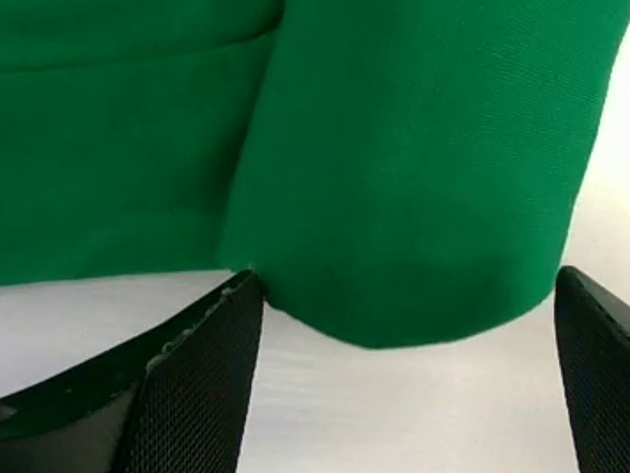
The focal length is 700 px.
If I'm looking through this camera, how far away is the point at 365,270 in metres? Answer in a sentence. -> The distance between the lens and the point at 365,270 is 0.146 m.
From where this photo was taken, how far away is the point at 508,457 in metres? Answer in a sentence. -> The distance between the camera and the point at 508,457 comes out to 0.244 m.
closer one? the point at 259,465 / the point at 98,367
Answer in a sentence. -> Of the point at 98,367 and the point at 259,465, the one nearer the lens is the point at 98,367.
